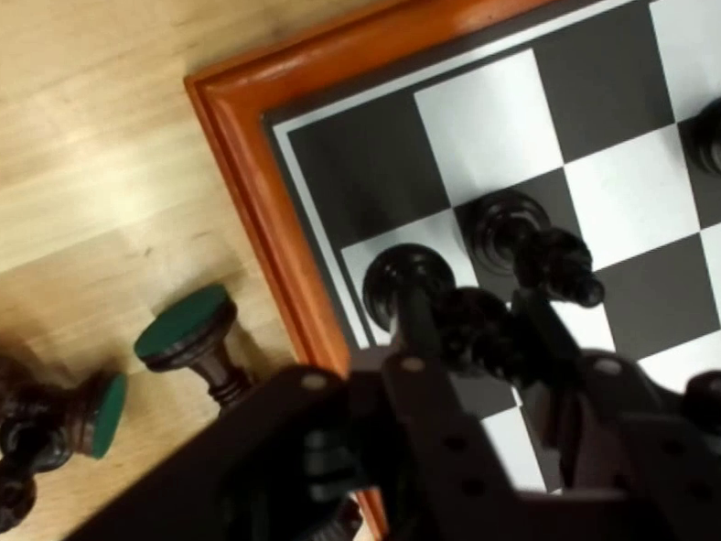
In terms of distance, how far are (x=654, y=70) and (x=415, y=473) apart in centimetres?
18.1

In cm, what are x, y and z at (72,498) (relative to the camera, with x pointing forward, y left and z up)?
(26.0, 11.2, -8.8)

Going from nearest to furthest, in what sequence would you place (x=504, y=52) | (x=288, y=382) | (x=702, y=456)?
(x=702, y=456) < (x=288, y=382) < (x=504, y=52)

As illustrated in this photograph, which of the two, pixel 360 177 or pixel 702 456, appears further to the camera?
pixel 360 177

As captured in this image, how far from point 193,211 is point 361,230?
6.1cm

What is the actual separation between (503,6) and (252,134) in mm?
89

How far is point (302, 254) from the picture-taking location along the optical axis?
225mm

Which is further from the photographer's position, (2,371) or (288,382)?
(2,371)

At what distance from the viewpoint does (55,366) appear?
24.6 centimetres

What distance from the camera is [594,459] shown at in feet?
0.396

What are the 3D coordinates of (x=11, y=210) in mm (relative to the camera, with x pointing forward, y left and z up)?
(230, 120, 21)

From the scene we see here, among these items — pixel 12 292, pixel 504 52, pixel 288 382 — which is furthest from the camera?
pixel 12 292

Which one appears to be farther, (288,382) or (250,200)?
(250,200)

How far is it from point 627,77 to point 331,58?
0.315 ft

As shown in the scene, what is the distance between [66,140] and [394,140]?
0.111m

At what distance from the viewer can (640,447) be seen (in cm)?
9.7

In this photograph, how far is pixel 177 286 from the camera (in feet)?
0.794

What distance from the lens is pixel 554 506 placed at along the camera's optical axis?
3.69 inches

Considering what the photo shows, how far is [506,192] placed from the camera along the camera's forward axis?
222mm

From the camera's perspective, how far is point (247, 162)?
0.710ft

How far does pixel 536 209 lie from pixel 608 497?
5.22 inches

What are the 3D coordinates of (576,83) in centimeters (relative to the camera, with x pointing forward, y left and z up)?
(21.7, -7.0, 6.0)

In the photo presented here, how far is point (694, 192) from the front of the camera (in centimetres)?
23.1
